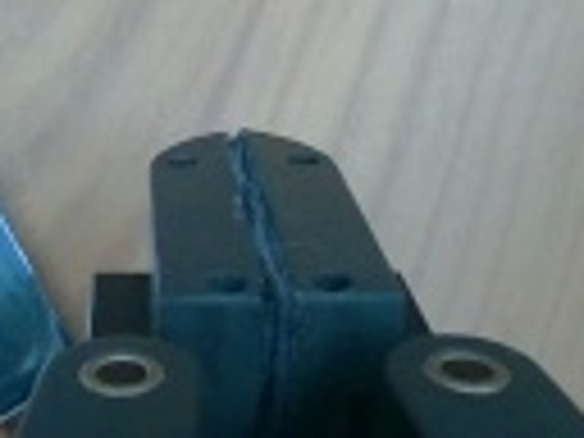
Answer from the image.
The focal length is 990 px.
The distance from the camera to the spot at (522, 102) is 148 mm.
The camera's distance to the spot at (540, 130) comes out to 148 mm.
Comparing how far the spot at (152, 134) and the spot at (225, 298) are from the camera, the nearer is the spot at (225, 298).
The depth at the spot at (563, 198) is 148 mm.
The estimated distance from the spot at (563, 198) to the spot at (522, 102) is 15 mm.
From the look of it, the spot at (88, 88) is 132 mm from the camera.
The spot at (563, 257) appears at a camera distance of 147 mm.
